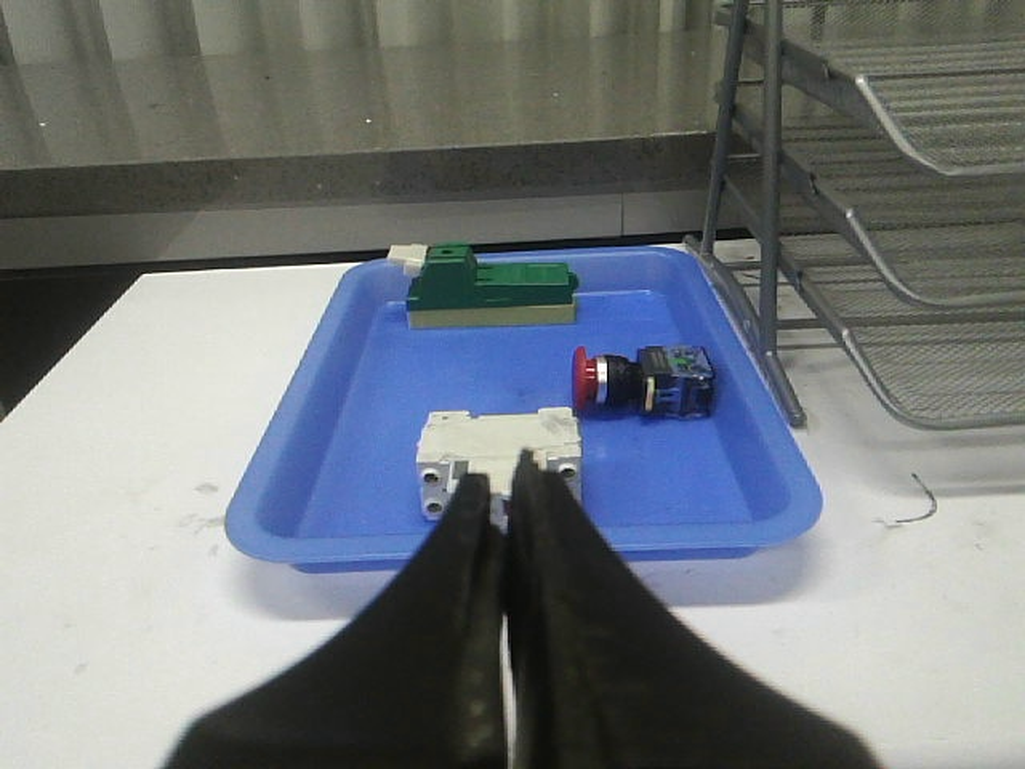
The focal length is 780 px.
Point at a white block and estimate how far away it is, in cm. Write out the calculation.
Position in the image: (498, 457)
Endpoints: (416, 467), (581, 447)
Span in pixels = sqrt((581 - 416)**2 + (467 - 447)**2) = 166 px
Actual span ~ 7.7 cm
Depth = focal length * actual span / span in pixels = 780 * 7.7 / 166 = 36.2 cm
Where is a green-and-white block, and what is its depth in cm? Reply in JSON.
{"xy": [484, 289], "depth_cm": 54.1}
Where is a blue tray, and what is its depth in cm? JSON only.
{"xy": [385, 510], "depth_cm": 38.4}
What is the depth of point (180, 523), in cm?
38.8
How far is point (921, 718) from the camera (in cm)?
27.6
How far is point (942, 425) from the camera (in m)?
0.359
